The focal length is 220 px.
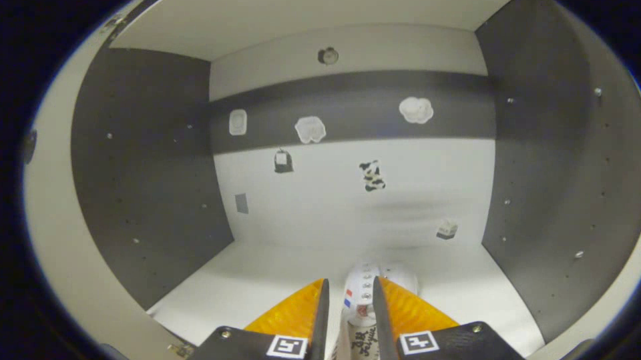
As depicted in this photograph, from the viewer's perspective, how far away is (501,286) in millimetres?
178

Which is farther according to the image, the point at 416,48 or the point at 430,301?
the point at 416,48

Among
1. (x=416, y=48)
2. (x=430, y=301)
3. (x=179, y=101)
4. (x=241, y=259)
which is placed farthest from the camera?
(x=241, y=259)

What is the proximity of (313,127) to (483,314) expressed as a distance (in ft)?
1.268

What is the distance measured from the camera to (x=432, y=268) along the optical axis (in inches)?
10.56

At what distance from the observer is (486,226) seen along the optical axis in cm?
28.6

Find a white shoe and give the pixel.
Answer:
(362, 320)

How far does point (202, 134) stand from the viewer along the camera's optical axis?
37.6cm

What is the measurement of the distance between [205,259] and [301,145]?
0.308 metres

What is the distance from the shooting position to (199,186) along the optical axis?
1.215 ft

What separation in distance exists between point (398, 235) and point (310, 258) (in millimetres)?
162

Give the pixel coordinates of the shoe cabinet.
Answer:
[145, 214]

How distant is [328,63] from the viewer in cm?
30.8

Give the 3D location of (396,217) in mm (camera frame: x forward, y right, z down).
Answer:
(334, 124, 69)

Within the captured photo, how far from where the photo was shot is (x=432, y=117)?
0.283 m

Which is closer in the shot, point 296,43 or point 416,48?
point 416,48

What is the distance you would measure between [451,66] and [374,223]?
0.329 meters

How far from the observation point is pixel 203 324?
0.194 m

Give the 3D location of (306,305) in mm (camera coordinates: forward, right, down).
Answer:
(102, -10, 79)
